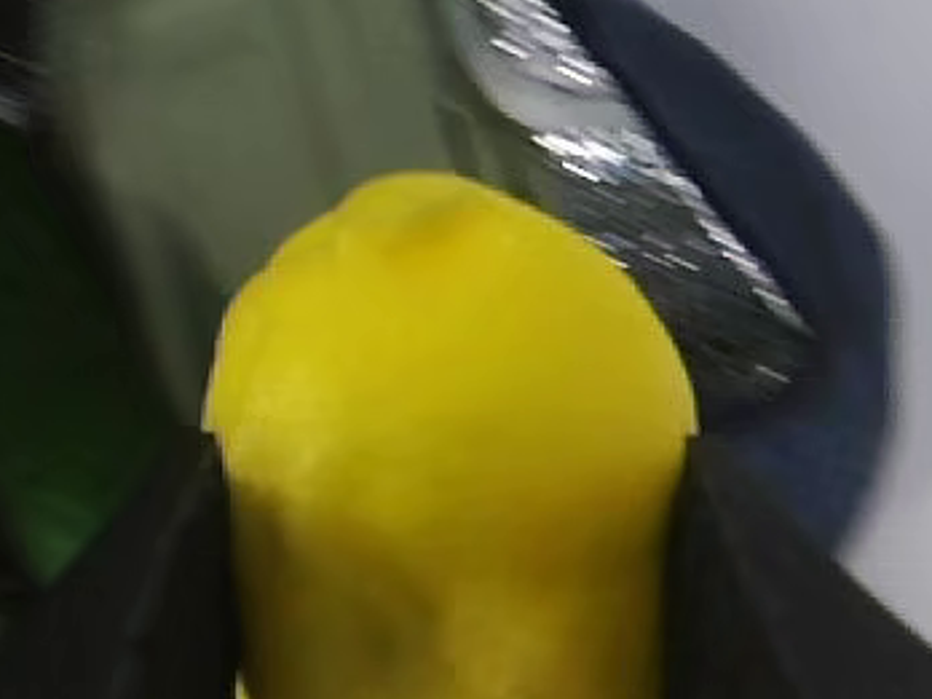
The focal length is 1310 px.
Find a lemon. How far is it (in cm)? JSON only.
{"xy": [451, 512], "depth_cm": 10.2}
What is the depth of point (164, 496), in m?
0.102
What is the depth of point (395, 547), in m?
0.102
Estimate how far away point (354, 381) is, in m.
0.105
